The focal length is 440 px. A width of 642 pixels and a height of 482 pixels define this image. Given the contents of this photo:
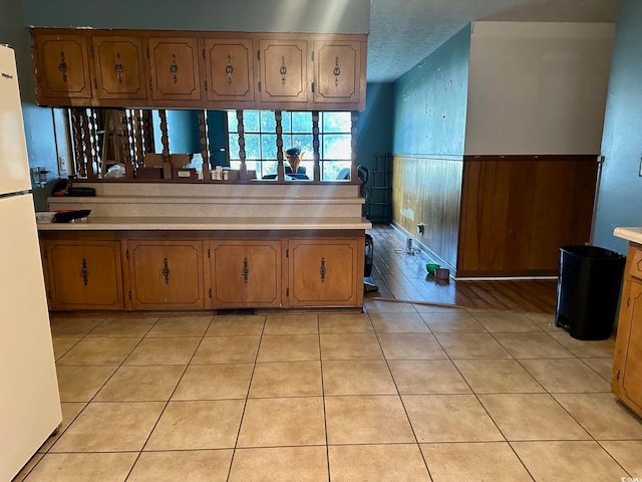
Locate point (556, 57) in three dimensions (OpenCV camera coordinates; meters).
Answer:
(2.41, -1.87, 4.53)

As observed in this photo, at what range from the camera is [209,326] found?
11.4 ft

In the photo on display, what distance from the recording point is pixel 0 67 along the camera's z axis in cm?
172

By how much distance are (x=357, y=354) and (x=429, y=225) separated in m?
3.43

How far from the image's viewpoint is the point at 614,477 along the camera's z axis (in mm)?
1873

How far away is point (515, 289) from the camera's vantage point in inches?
178

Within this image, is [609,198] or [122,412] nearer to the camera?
[122,412]

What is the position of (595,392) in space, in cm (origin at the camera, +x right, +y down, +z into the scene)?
(158, 87, 254)

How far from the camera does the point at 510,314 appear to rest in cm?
377

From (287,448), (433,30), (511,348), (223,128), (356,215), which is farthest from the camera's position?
(223,128)

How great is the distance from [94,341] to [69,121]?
80.9 inches

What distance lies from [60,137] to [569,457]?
170 inches

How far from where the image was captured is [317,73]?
3566 millimetres

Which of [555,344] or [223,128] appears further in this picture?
[223,128]

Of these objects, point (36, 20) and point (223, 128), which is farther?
point (223, 128)

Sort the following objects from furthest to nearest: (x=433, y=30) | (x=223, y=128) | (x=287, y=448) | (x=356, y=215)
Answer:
(x=223, y=128) → (x=433, y=30) → (x=356, y=215) → (x=287, y=448)

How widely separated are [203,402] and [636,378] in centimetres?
224

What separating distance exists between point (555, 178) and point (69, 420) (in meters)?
4.80

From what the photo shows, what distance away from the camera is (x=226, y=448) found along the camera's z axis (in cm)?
206

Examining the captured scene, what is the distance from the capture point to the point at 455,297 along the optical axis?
424cm

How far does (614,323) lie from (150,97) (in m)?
3.97

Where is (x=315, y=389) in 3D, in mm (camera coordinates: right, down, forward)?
(-32, 860, 2572)

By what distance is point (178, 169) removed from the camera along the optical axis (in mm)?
3867
